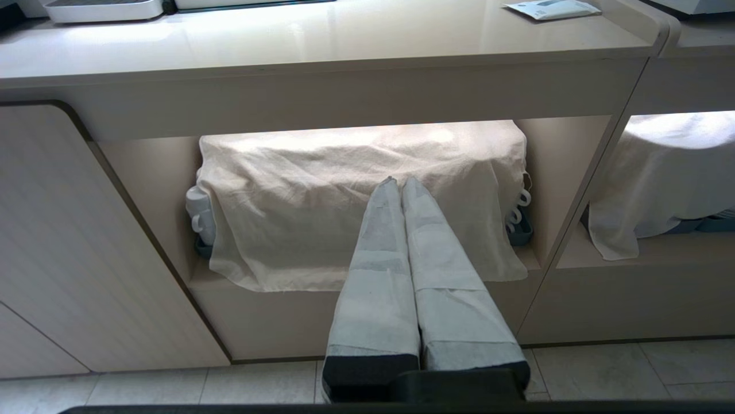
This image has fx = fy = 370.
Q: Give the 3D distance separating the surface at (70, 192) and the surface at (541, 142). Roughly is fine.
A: 90 cm.
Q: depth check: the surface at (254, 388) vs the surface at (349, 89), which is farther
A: The surface at (254, 388).
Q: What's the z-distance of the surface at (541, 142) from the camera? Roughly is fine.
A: 80 cm.
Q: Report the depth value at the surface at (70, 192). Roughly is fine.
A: 62 cm.
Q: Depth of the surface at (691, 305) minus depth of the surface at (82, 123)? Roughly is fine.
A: 44 cm.
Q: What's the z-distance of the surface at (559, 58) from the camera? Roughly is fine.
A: 50 cm.
